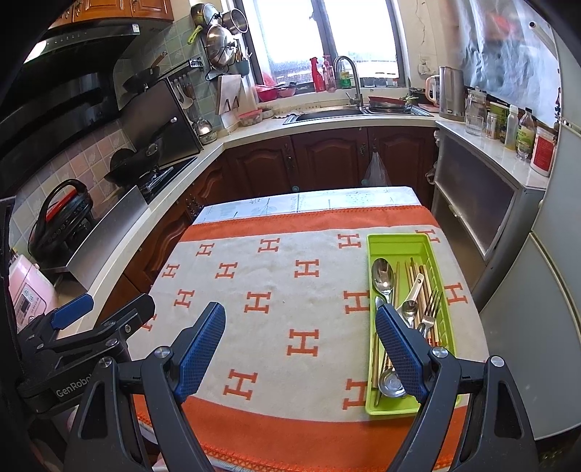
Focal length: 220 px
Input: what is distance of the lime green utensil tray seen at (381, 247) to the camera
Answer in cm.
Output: 39.8 cm
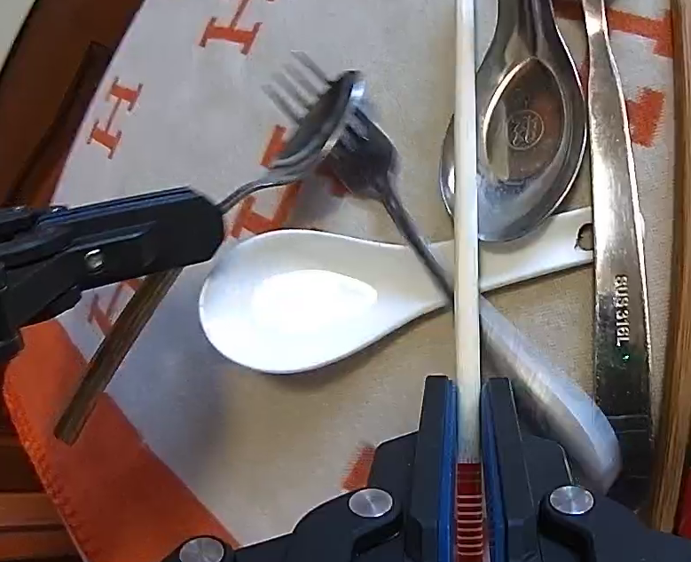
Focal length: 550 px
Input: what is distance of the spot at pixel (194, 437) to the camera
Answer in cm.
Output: 19.9 cm
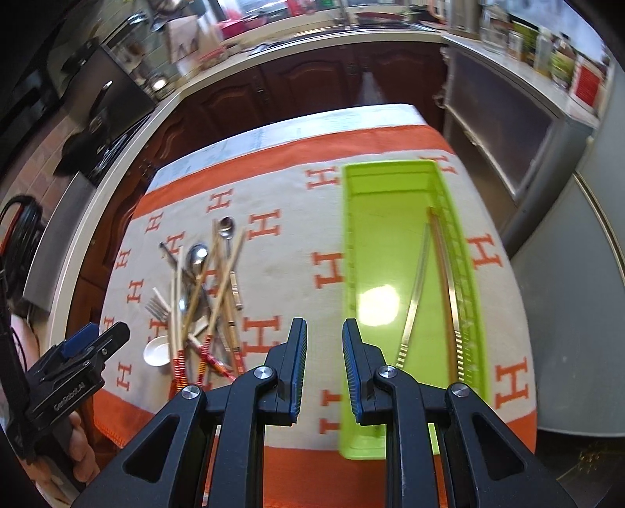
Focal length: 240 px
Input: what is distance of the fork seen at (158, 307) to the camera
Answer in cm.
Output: 29.4 cm
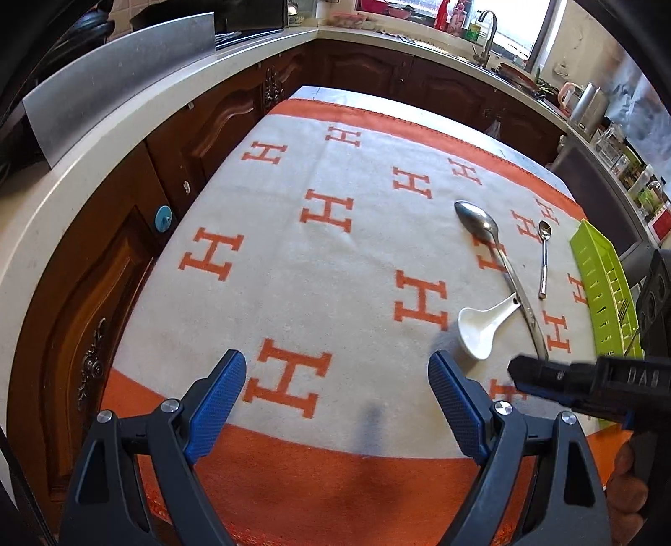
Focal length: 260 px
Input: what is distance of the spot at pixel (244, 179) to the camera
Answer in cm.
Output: 23.9 cm
